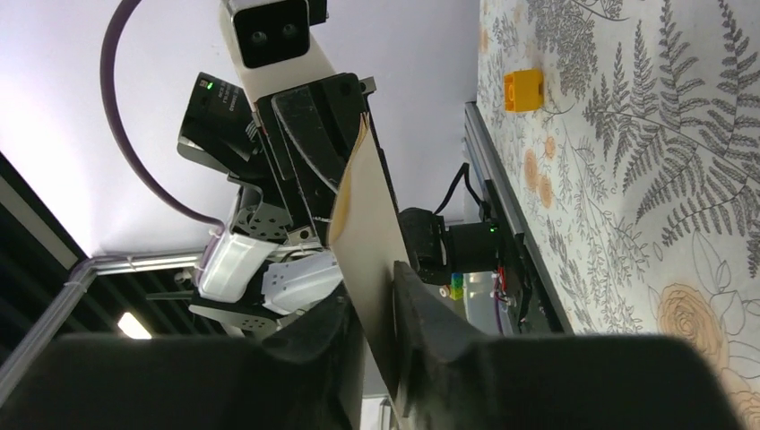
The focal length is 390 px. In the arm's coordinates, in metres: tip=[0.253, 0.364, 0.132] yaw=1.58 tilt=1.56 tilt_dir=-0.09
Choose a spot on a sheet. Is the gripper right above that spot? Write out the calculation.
Sheet: pixel (632, 159)
Where the gripper would land: (728, 241)
Gap right in the image ≈ 0.010 m (measured parallel to the ground, though from here the point appears left of the landing spot)
Gap up in the image ≈ -0.066 m (measured parallel to the ground, though from here the point appears above the landing spot)
Image right, in the arm's axes = (cos(yaw), sin(yaw)) = (cos(1.58), sin(1.58)) = (-0.009, 1.000)
Image up, in the arm's axes = (-sin(yaw), cos(yaw)) = (-1.000, -0.009)
Move = gap right * image right + gap up * image up = 0.010 * (-0.009, 1.000) + (-0.066) * (-1.000, -0.009) = (0.066, 0.011) m
Target = tip + move = (0.253, 0.364) + (0.066, 0.011) = (0.319, 0.375) m
Distance to move = sqrt(0.066^2 + 0.011^2) = 0.067 m
Lined up (within 0.02 m)? 0.067 >= 0.02, so no
